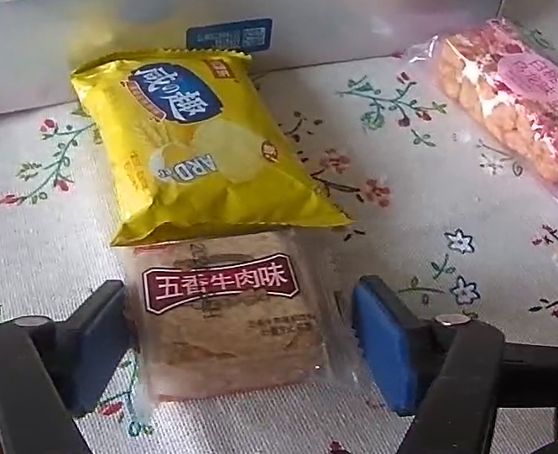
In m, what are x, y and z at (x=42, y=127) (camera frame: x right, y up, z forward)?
(-0.083, 0.033, 0.207)

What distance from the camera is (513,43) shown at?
220 mm

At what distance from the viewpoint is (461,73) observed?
21.8 centimetres

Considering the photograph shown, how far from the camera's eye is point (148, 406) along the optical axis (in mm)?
149

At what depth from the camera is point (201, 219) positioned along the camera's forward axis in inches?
6.25

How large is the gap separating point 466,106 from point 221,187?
4.21 inches

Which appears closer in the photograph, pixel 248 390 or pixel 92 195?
pixel 248 390

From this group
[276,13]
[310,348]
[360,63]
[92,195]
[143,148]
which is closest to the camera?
[310,348]

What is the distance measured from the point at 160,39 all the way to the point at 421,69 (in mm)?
105

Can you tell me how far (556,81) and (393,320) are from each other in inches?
5.35

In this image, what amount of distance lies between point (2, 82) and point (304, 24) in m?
0.110

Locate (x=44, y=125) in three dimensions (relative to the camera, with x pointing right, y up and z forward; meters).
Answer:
(-0.082, 0.034, 0.207)

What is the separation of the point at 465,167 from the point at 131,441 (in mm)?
138

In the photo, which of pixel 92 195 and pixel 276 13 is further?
pixel 276 13

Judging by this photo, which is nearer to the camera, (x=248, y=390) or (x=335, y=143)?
(x=248, y=390)

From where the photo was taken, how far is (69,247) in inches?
7.00

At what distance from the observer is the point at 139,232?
0.155 meters

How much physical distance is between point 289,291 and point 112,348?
43mm

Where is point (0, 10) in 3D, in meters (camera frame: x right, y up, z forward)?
(-0.088, 0.066, 0.175)

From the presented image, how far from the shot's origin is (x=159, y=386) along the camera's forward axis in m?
0.138

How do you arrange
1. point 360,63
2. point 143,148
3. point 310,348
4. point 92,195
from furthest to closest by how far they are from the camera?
point 360,63
point 92,195
point 143,148
point 310,348

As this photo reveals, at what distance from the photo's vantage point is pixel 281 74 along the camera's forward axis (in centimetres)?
23.1

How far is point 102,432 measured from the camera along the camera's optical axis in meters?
0.144
